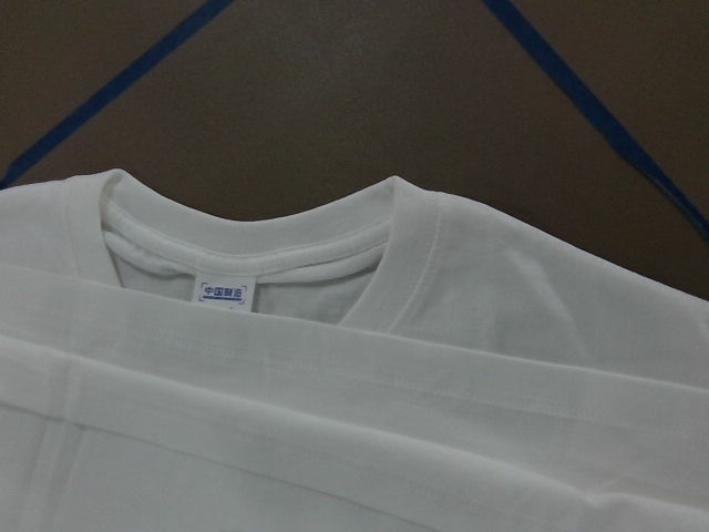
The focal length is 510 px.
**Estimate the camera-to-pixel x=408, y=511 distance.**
227 mm

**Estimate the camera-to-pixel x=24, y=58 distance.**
285 mm

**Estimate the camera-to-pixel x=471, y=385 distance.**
231 mm

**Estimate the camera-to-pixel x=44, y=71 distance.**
282 mm

